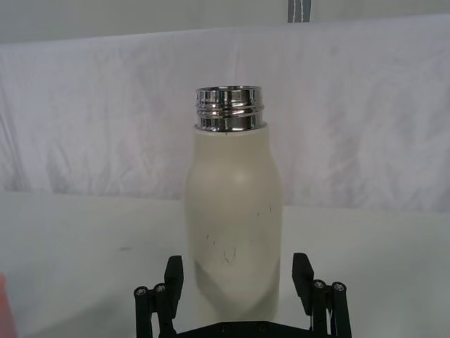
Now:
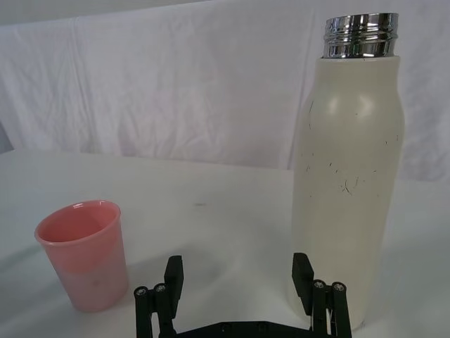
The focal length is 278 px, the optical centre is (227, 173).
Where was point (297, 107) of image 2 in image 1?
hidden
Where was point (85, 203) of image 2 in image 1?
out of view
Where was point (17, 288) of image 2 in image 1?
out of view
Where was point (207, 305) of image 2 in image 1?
out of view
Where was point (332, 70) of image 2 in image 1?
[205, 142]
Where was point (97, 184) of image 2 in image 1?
[14, 230]
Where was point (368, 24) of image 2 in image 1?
[232, 101]
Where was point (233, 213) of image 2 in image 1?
[159, 256]
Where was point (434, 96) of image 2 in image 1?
[351, 128]
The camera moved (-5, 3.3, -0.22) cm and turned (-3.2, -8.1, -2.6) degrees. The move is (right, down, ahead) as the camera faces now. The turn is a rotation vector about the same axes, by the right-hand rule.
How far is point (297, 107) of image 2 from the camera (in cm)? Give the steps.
Same point in image 1: hidden, so can't triangulate
Depth ~ 53.2 cm
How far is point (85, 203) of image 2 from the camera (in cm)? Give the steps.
Same point in image 1: out of view, so can't triangulate
Depth ~ 26.7 cm
